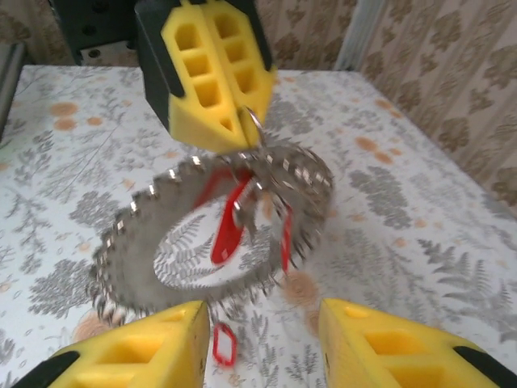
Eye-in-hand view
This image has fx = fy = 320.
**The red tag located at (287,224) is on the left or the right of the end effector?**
right

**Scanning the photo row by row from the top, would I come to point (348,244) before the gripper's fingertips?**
yes

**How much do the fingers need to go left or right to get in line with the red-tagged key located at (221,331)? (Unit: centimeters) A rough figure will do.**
left by 4

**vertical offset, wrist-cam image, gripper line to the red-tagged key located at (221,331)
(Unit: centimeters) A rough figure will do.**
down by 17

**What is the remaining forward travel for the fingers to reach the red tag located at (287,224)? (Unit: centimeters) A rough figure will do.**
8

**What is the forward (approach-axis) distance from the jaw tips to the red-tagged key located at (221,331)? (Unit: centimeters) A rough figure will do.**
14

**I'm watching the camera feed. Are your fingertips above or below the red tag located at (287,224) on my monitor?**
below

